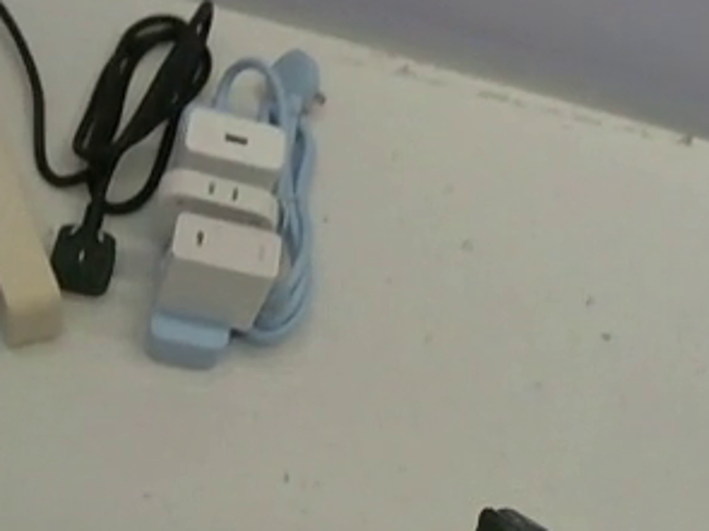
Q1. how far the surface at (167, 109) from the surface at (573, 385)
A1. 30.8 centimeters.

Q2. Distance of the surface at (167, 109) from the lens?
A2. 59.4 centimeters.

Q3. i need the depth for the surface at (284, 527)
A3. 48.4 centimeters.

Q4. So which is further, the surface at (397, 159) or the surface at (30, 457)?
A4. The surface at (397, 159).

Q5. How far would I have to move to get from the surface at (623, 267) to the surface at (284, 527) in a straight line?
A5. 31.9 centimeters.

